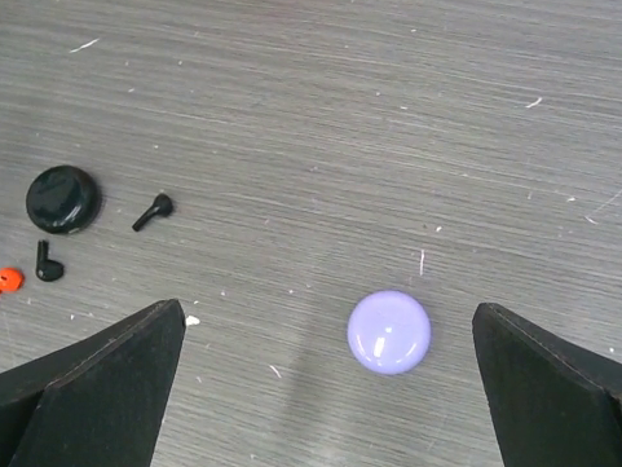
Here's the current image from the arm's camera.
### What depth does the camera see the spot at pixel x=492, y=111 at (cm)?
34.4 cm

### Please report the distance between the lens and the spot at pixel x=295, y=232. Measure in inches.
13.3 in

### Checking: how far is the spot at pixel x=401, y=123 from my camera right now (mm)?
351 mm

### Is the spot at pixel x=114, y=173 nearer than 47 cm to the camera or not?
yes

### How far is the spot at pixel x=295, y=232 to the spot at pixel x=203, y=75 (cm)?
14.4 cm

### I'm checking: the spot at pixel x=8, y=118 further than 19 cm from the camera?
yes

